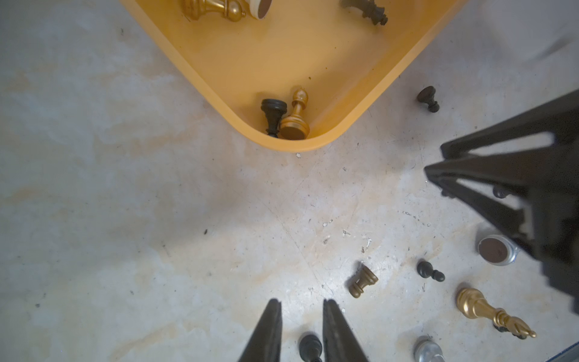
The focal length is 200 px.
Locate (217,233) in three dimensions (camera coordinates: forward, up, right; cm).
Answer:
(16.6, -3.5, -6.3)

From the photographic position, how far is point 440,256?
211 millimetres

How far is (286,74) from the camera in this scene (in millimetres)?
174

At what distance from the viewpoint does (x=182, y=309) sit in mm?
161

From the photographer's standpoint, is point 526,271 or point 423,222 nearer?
point 423,222

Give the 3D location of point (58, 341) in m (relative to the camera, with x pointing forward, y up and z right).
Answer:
(0.145, -0.103, -0.170)

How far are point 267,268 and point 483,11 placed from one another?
1.103ft

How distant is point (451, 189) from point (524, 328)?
150 millimetres

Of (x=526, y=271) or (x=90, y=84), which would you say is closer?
(x=90, y=84)

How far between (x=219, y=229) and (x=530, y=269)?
0.351m

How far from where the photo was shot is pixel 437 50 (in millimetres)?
208

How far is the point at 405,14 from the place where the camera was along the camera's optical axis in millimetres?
196

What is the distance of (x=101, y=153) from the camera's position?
15.0cm

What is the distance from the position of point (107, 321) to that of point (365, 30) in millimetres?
312

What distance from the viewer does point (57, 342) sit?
5.70 inches

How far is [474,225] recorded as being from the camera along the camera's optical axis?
219mm

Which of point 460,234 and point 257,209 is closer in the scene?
point 257,209

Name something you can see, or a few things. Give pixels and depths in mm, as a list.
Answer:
- black pawn (309, 346): 177 mm
